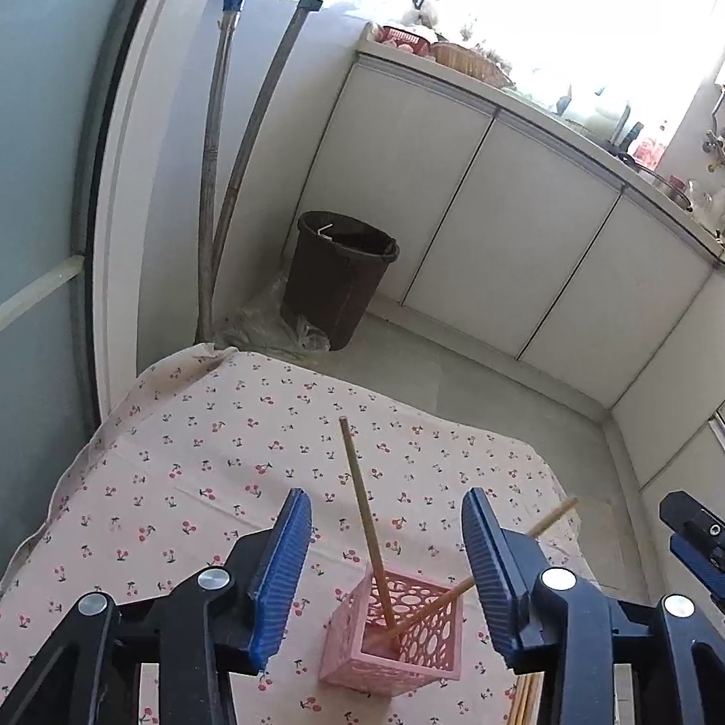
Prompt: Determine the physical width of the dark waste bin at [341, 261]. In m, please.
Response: That'd be about 0.214 m.

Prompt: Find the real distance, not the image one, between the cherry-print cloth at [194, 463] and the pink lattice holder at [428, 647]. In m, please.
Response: Just about 0.283 m.

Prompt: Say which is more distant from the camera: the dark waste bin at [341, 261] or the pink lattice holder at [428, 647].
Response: Farther: the dark waste bin

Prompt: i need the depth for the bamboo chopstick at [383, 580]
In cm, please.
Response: It's about 27.6 cm away.

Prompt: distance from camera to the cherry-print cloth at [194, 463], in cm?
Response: Somewhere near 39.1 cm.

